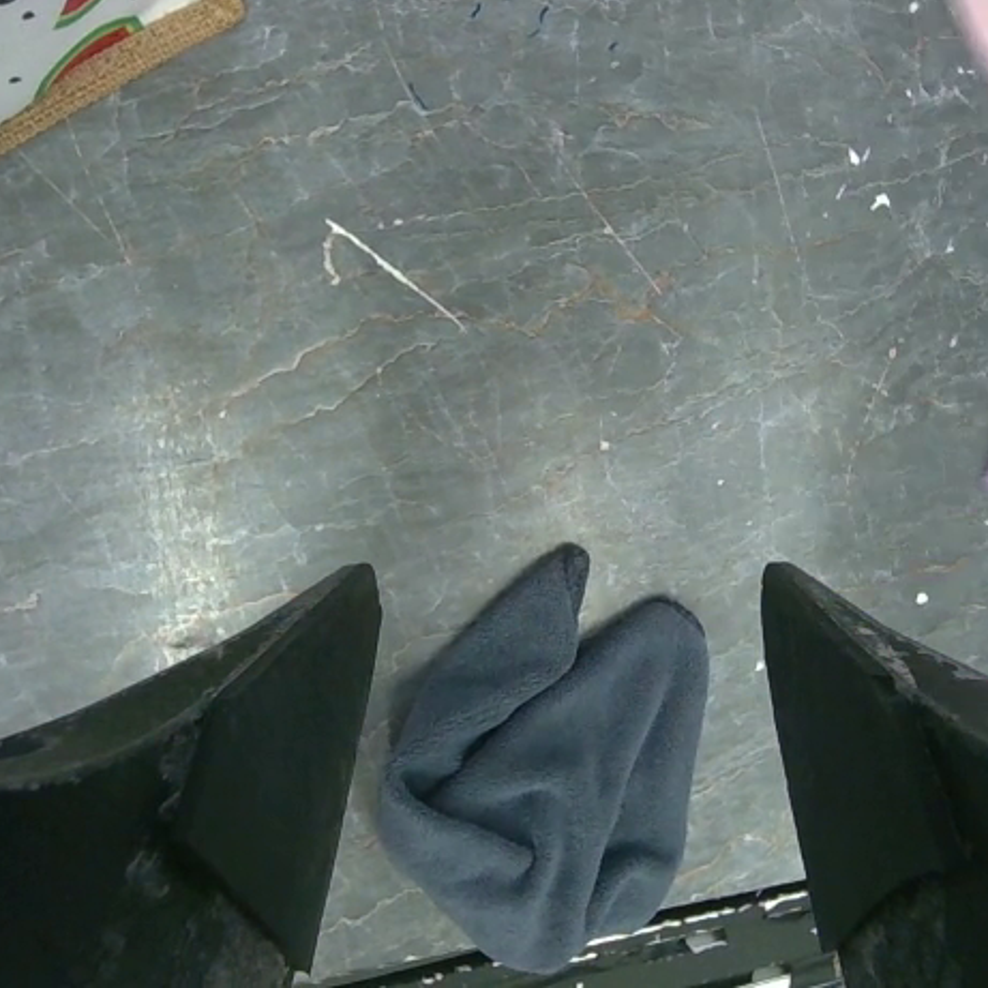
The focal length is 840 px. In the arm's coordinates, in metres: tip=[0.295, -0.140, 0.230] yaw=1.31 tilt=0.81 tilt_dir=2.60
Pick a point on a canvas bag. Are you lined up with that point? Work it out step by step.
Canvas bag: at (9, 46)
Where the gripper would land, going straight down: (427, 465)
Error right in the picture ≈ -0.128 m
Error up in the picture ≈ 0.138 m
Picture right, in the arm's axes = (cos(yaw), sin(yaw)) = (cos(1.31), sin(1.31)) = (0.258, 0.966)
Picture up, in the arm's axes = (-sin(yaw), cos(yaw)) = (-0.966, 0.258)
Move = error right × picture right + error up × picture up = -0.128 × (0.258, 0.966) + 0.138 × (-0.966, 0.258) = (-0.166, -0.088) m
New position = tip + move = (0.295, -0.140) + (-0.166, -0.088) = (0.129, -0.228) m
Distance to move = √((-0.166)² + (-0.088)²) = 0.188 m
Lined up (within 0.02 m)? 0.188 ≥ 0.02, so no
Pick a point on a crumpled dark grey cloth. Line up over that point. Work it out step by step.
Crumpled dark grey cloth: at (547, 796)
Where the gripper would land, going straight down: (427, 465)
Error right in the picture ≈ 0.041 m
Error up in the picture ≈ -0.136 m
Picture right, in the arm's axes = (cos(yaw), sin(yaw)) = (cos(1.31), sin(1.31)) = (0.258, 0.966)
Picture up, in the arm's axes = (-sin(yaw), cos(yaw)) = (-0.966, 0.258)
Move = error right × picture right + error up × picture up = 0.041 × (0.258, 0.966) + (-0.136) × (-0.966, 0.258) = (0.142, 0.005) m
New position = tip + move = (0.295, -0.140) + (0.142, 0.005) = (0.437, -0.135) m
Distance to move = √(0.142² + 0.005²) = 0.142 m
Already lined up (within 0.02 m)? 0.142 ≥ 0.02, so no
